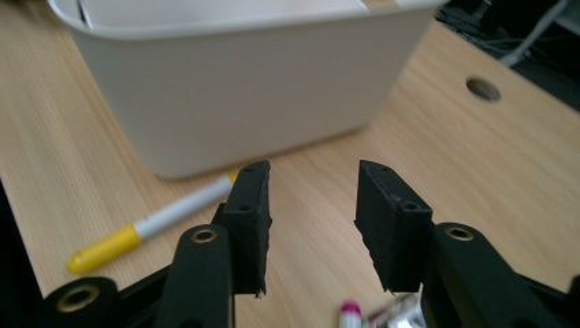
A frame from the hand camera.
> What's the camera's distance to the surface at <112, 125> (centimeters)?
Maybe 28.2cm.
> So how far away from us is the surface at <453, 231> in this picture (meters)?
It's 0.068m away.
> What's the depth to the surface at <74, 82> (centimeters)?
It's about 30.5cm away.
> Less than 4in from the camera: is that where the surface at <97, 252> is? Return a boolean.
false
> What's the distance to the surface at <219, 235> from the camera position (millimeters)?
Approximately 68mm.
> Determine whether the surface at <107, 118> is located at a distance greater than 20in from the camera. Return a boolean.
false
